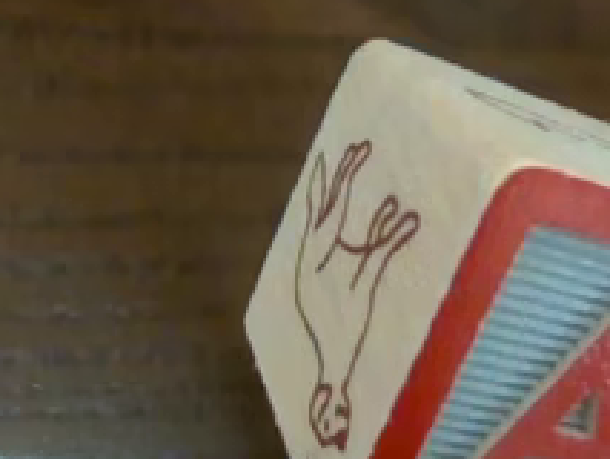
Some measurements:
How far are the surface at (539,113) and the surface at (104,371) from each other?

4.5 centimetres

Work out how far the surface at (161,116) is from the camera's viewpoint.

7.7 centimetres

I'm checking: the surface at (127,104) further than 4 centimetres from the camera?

yes

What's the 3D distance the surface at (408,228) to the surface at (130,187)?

2.9 centimetres

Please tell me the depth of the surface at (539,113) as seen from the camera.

7.4 centimetres

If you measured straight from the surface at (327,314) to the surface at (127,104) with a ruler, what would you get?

2.4 centimetres

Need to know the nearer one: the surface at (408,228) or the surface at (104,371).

the surface at (408,228)

